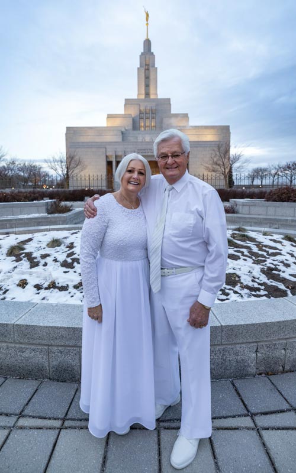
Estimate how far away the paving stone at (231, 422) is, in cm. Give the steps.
Opposite edges: (212, 424), (253, 422)
Actual size ~ 31.9 cm
Size in pixels = sqrt((253 - 212)**2 + (424 - 422)**2) = 41 px
Focal length ~ 290 px
Distance from the camera = focal length * actual size / size in pixels = 290 * 31.9 / 41 = 225.6 cm
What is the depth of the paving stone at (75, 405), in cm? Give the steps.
Opposite edges: (79, 386), (79, 419)
Actual size ~ 26.9 cm
Size in pixels = 419 - 386 = 33 px
Distance from the camera = focal length * actual size / size in pixels = 290 * 26.9 / 33 = 236.4 cm
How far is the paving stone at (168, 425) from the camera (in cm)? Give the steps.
Opposite edges: (157, 424), (180, 426)
Actual size ~ 18.0 cm
Size in pixels = sqrt((180 - 157)**2 + (426 - 424)**2) = 23 px
Distance from the camera = focal length * actual size / size in pixels = 290 * 18.0 / 23 = 227.0 cm
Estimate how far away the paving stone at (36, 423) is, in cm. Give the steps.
Opposite edges: (17, 422), (62, 424)
Actual size ~ 34.8 cm
Size in pixels = sqrt((62 - 17)**2 + (424 - 422)**2) = 45 px
Distance from the camera = focal length * actual size / size in pixels = 290 * 34.8 / 45 = 224.3 cm
